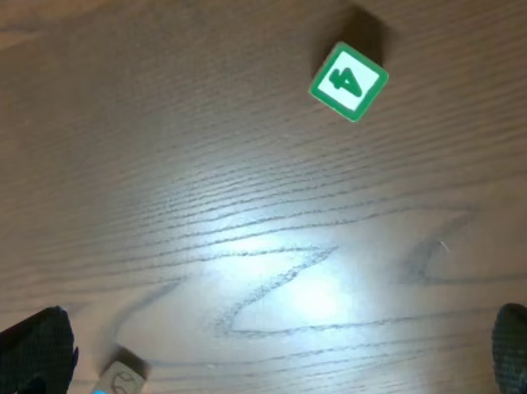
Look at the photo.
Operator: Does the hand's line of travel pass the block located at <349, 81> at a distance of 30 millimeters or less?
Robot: no
